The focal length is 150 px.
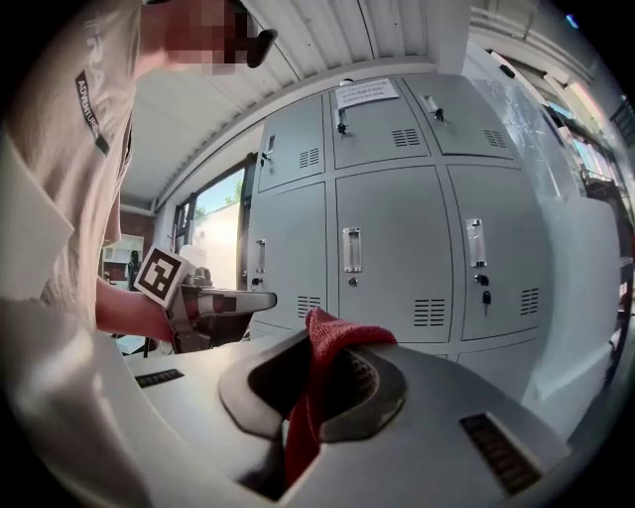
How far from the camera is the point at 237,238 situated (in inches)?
59.27

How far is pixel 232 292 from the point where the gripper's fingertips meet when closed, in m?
0.130

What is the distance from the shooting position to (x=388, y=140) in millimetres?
336

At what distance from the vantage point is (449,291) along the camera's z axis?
262mm

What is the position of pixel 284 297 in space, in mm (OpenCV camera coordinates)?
(-101, 122, 422)

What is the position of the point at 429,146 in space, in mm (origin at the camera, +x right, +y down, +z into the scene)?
(292, -289, 291)

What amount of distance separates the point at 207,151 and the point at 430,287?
2.610m

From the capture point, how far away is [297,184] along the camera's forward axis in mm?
438

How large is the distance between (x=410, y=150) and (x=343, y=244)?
1.027 ft

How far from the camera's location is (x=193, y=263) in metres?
1.151

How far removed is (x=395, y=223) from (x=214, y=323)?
1.315 ft

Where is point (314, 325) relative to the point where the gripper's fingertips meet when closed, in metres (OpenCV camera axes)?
(0.004, -0.003, -0.006)

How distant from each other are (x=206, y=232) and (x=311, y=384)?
2633 mm

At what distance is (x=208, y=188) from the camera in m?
2.129

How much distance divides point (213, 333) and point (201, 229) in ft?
8.749

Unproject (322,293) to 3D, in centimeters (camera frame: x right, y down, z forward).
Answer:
(1.0, 9.7, 37.7)

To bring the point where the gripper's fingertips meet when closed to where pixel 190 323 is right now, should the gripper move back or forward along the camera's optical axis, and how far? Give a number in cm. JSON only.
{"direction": "forward", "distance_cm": 4.6}

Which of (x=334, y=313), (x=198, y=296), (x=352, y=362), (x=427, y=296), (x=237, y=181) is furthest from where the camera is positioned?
(x=237, y=181)

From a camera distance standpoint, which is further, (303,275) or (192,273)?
(303,275)

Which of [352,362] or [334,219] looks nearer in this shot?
[352,362]

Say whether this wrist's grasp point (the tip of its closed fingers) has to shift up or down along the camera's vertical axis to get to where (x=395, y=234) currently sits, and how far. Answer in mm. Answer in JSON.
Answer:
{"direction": "up", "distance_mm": 100}

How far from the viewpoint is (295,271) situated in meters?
0.414

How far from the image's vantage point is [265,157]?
0.481 metres

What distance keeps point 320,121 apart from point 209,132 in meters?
2.116

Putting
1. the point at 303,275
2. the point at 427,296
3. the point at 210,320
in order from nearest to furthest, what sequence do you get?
the point at 210,320 < the point at 427,296 < the point at 303,275

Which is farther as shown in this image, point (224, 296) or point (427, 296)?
point (427, 296)

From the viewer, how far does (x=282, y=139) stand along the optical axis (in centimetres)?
49.0
